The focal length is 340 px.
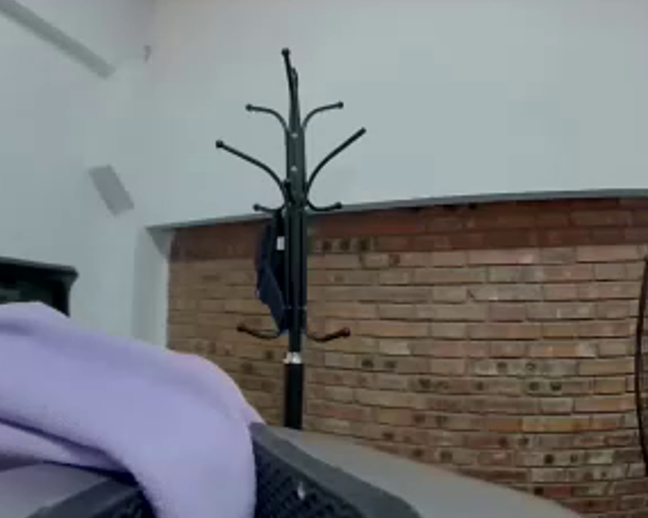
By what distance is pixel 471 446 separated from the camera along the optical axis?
1043 millimetres

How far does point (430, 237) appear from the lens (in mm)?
1172

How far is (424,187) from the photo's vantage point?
41.46 inches

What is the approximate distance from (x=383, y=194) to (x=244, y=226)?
1.878ft

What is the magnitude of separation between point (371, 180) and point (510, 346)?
678mm

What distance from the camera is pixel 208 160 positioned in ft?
4.10

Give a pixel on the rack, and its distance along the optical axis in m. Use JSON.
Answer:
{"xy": [289, 239], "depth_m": 0.829}

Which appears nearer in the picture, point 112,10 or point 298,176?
point 298,176

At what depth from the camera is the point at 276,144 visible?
1187mm

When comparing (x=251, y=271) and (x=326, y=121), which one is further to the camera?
(x=251, y=271)

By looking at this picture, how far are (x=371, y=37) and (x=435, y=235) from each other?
2.390 ft

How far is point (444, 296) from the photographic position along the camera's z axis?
3.727ft

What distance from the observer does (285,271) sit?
32.43 inches

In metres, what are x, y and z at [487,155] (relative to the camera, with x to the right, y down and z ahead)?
(0.498, -0.302, 1.013)

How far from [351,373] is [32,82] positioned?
1576mm

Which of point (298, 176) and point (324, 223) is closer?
point (298, 176)

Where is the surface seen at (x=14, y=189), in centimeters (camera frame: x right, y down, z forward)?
(-102.2, -24.5, 83.6)

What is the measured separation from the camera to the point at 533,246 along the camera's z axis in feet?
3.56
